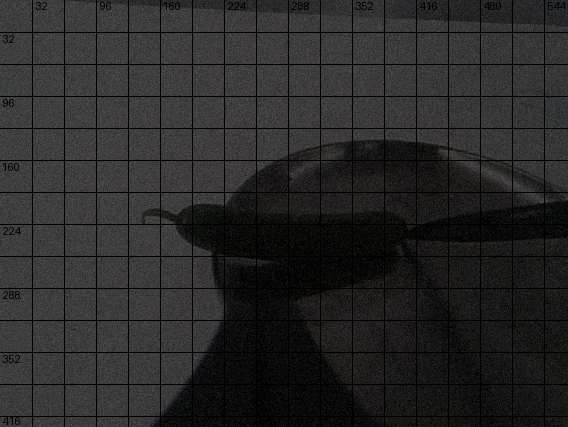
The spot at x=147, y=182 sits 43.1 centimeters from the camera.
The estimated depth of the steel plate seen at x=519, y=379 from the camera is 33.1 centimeters.
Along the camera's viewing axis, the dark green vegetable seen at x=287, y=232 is 35.9 centimeters out.
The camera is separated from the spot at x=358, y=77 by 60.0 centimeters.
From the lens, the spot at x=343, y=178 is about 45.0 centimeters away.
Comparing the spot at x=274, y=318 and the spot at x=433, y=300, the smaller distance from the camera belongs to the spot at x=274, y=318.
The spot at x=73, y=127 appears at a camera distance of 47.8 centimeters.
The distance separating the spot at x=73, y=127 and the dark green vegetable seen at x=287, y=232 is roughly 21.2 centimeters.
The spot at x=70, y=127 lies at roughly 47.7 centimeters from the camera.
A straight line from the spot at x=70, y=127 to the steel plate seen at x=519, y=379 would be 34.2 centimeters long.
